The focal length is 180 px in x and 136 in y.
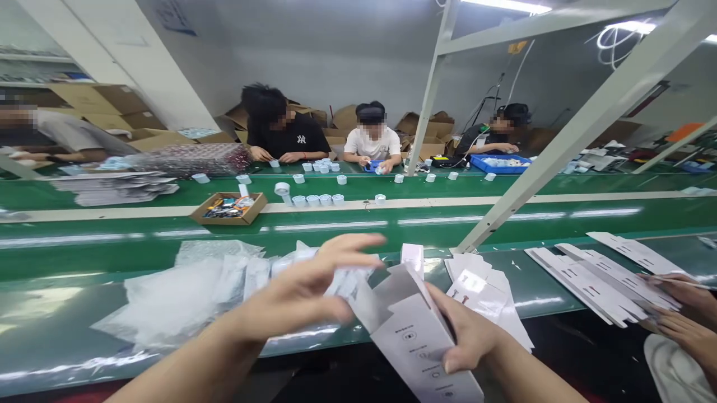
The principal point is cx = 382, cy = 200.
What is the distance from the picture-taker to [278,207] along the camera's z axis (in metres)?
0.858

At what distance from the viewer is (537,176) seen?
1.201 ft

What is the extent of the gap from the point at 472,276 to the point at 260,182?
4.192 feet

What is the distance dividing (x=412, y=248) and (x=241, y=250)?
0.585m

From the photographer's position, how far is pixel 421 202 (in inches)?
38.33

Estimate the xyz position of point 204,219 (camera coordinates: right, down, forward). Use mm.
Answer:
(-753, 104, 748)

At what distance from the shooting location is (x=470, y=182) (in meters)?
1.323

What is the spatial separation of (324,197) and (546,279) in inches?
38.79

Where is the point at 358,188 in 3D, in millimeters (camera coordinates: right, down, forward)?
(-154, -107, 1151)

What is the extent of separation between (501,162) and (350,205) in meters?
1.191

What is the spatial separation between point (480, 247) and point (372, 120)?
110.1 centimetres

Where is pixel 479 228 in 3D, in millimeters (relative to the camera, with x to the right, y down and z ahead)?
(304, 113, 554)

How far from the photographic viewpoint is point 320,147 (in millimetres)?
1387

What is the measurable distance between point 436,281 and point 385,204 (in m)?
0.492

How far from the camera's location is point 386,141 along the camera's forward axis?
1334 millimetres

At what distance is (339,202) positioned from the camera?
88.1 cm

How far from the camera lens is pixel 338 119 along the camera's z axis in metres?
3.416

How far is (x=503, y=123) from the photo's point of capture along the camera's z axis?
169.2cm
